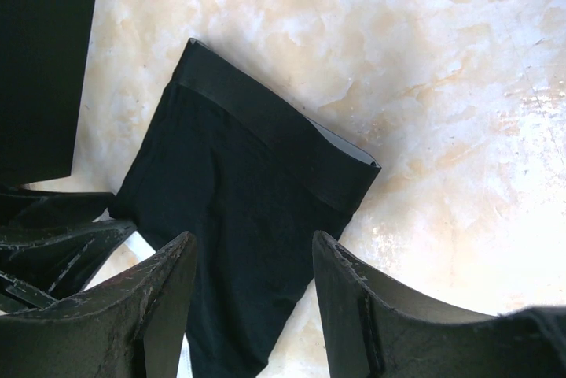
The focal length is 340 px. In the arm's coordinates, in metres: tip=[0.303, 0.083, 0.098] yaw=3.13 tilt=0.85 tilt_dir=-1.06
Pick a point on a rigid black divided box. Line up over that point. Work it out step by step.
Rigid black divided box: at (7, 43)
Spot straight below the gripper: (318, 206)
Offset right in the picture ≈ -0.215 m
Offset up in the picture ≈ 0.110 m
Picture right, in the arm's axes = (cos(yaw), sin(yaw)) = (cos(3.13), sin(3.13)) = (-1.000, 0.012)
Picture up, in the arm's axes = (-sin(yaw), cos(yaw)) = (-0.012, -1.000)
Move = offset right × picture right + offset up × picture up = -0.215 × (-1.000, 0.012) + 0.110 × (-0.012, -1.000) = (0.214, -0.113) m
Goal = tip + move = (0.303, 0.083) + (0.214, -0.113) = (0.517, -0.030) m
Length of the move = √(0.214² + (-0.113)²) = 0.242 m
Already lined up (within 0.02 m)? 0.242 ≥ 0.02, so no
